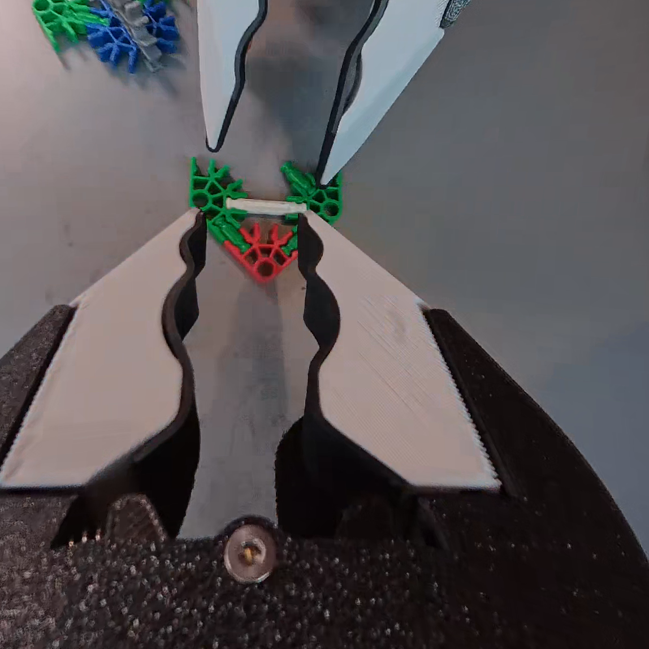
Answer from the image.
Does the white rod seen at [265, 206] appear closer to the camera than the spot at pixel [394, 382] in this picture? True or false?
false
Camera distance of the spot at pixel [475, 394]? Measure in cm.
8.4 centimeters
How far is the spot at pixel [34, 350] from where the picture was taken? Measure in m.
0.078 meters
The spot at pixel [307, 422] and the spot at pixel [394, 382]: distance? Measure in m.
0.017 meters
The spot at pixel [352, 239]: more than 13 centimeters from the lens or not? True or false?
true
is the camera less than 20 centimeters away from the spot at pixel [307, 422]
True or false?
true
